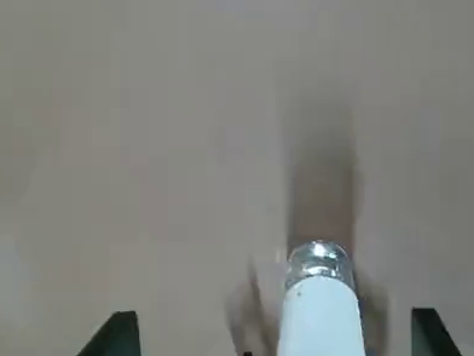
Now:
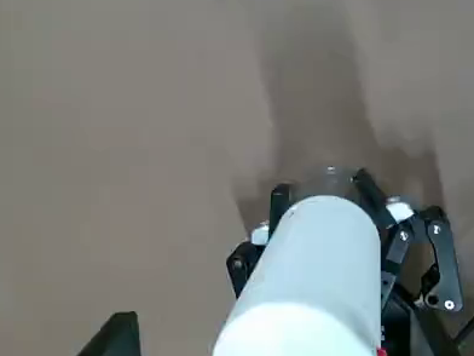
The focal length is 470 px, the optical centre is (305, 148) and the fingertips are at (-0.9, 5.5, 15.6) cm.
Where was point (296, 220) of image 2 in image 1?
[304, 302]
